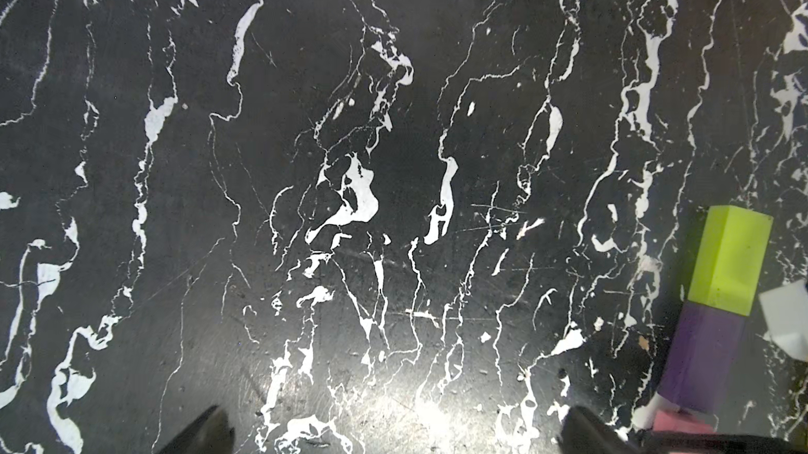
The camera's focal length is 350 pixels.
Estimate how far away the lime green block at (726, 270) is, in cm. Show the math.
Actual span ≈ 5.9 cm
Edges: (717, 307), (743, 208)
Apparent span = √((743 − 717)² + (307 − 208)²) = 102 px
Depth = focal length × actual span ÷ apparent span = 350 × 5.9 ÷ 102 = 20.2 cm
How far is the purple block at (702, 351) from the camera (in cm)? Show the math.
Actual span ≈ 6.1 cm
Edges: (685, 408), (716, 308)
Apparent span = √((716 − 685)² + (408 − 308)²) = 105 px
Depth = focal length × actual span ÷ apparent span = 350 × 6.1 ÷ 105 = 20.3 cm
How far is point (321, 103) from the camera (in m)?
0.213
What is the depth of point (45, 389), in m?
0.208
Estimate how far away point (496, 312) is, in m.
0.223
